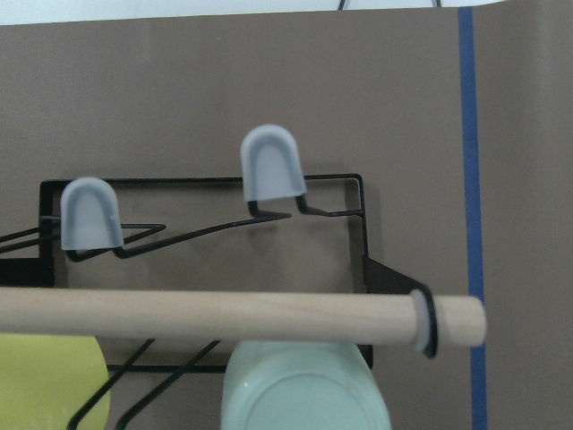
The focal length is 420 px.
Query: camera to the surface at [537, 399] distance pls
[centimetres] A rough figure will do. Digits only.
Result: 28
Query: Let me know the depth of the surface at [269, 408]. [centimetres] A rough figure will do. Digits only.
Result: 14
Query: i need the depth for the surface at [303, 352]
[centimetres] A rough figure will do. Digits only.
Result: 14
Query: Along the viewing direction, how far away is the surface at [568, 143], in centimetres? A rough figure will do. Digits only.
Result: 29
Query: Determine the distance from the surface at [269, 408] to the surface at [389, 124]. [centimetres] A rough figure will do. Digits only.
Result: 22
Query: Tell me the distance from the viewpoint to the surface at [488, 212]. [centimetres] A rough figure will do. Digits only.
Result: 29
